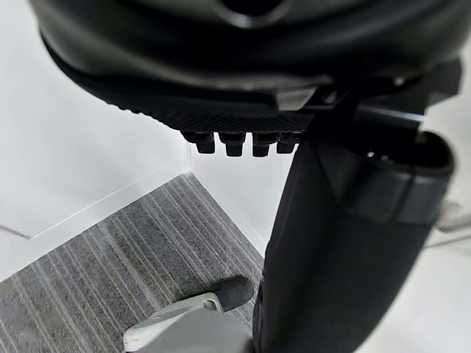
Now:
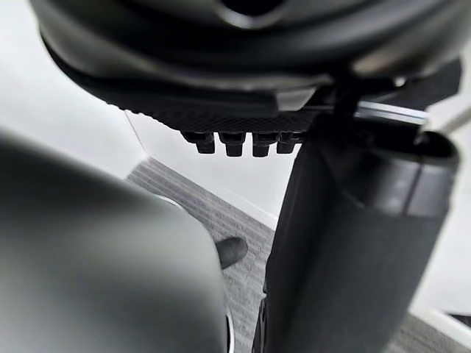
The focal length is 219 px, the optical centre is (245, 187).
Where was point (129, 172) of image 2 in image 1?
[168, 180]
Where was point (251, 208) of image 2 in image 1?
hidden
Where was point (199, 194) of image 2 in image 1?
[223, 222]
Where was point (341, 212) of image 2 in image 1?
on the gripper
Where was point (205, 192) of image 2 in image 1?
[230, 222]
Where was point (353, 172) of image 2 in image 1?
on the gripper
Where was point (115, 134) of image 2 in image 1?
[170, 146]
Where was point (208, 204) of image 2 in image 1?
[229, 235]
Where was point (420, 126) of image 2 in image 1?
on the gripper
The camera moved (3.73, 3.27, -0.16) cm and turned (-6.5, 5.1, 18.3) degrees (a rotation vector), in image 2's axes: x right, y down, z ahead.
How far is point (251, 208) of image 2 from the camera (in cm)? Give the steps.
Same point in image 1: hidden, so can't triangulate
Estimated depth ≈ 57.0 cm
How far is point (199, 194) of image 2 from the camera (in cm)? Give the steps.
Same point in image 1: (223, 222)
Lens distortion: small
With the camera's turn undone = (223, 222) rotated by (6.5, -5.1, -18.3) degrees = (212, 206)
Shift in x = 212 - 199 = 13 px
Pixels from centre = 212 - 245 = -33 px
Depth = (focal length * move right - pixels from centre * move ahead) / shift = (219 * 3.73 - (-33) * (-0.16)) / 13 = (816.87 - 5.28) / 13 = 811.59 / 13 = 62.4 cm
